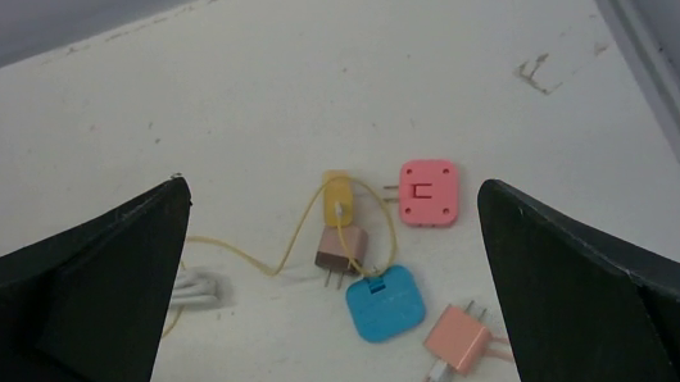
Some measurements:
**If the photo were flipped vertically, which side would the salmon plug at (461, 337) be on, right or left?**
Right

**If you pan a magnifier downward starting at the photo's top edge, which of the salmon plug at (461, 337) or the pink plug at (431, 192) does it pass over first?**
The pink plug

